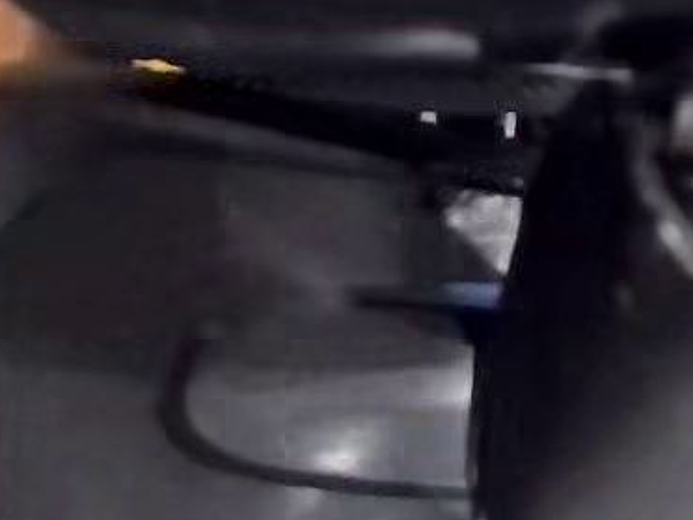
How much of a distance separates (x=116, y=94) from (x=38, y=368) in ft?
0.14

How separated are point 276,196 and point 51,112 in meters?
0.04

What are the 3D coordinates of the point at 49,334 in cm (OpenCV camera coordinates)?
(-4.4, 1.1, 9.2)

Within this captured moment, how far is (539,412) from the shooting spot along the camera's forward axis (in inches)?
2.50

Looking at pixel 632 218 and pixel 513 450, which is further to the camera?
pixel 513 450

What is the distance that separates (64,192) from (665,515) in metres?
0.09

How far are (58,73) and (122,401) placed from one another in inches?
2.06

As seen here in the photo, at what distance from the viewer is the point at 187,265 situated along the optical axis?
9.3 centimetres

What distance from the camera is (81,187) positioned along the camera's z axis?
0.09 m

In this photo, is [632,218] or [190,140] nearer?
[632,218]

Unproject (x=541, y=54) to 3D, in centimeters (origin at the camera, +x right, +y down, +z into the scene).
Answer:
(1.9, -2.0, 5.1)

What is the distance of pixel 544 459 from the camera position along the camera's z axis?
65 mm

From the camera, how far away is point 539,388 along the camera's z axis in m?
0.06

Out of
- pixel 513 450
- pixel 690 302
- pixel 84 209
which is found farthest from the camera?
pixel 84 209

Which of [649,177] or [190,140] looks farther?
[190,140]

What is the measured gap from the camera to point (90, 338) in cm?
9.3

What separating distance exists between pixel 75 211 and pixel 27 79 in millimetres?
23

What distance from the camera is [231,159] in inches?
3.70

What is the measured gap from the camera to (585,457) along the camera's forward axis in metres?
0.06

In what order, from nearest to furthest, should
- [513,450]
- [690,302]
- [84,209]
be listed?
[690,302] < [513,450] < [84,209]

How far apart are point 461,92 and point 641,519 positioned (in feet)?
0.18

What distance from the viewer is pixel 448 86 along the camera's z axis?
0.06 meters

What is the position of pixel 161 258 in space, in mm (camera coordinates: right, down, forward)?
(-28, 0, 92)
